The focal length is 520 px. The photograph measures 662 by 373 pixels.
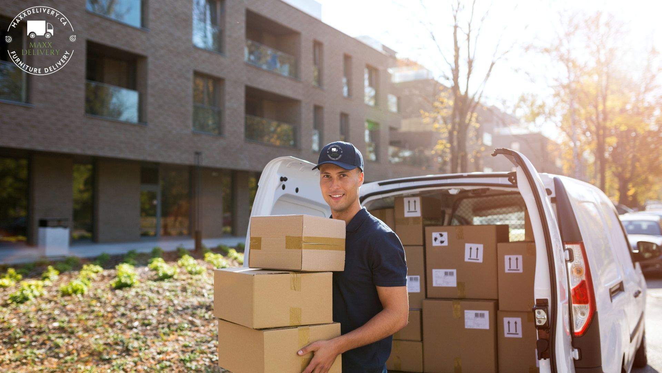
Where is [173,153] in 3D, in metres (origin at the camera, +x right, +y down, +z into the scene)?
(-5.48, -1.15, 18.08)

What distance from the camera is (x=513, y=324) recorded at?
4109 millimetres

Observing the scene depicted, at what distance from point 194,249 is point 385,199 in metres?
11.0

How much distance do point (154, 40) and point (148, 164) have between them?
4579mm

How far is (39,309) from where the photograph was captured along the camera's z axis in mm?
7016

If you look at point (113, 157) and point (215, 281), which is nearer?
point (215, 281)

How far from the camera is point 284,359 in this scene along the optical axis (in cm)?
219

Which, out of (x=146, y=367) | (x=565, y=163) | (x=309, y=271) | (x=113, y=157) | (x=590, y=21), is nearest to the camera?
(x=309, y=271)

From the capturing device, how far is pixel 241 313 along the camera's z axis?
230 cm

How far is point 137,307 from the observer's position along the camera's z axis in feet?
24.2

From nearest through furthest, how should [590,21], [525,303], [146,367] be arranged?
[525,303] < [146,367] < [590,21]

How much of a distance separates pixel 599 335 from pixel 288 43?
22.6 meters

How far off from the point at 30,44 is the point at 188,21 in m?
5.64

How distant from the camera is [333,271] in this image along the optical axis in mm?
2479

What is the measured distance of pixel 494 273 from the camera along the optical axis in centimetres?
425

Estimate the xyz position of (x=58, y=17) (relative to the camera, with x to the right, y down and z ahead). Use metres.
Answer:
(-8.01, -4.96, 15.28)

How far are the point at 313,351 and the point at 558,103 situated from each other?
23.9 meters

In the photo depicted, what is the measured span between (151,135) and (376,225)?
635 inches

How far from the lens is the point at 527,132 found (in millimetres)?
60469

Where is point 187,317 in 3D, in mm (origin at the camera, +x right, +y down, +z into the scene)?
(-1969, 1789, 7117)

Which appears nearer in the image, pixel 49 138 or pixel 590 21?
pixel 49 138

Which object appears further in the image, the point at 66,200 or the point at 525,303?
the point at 66,200

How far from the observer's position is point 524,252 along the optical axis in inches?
162
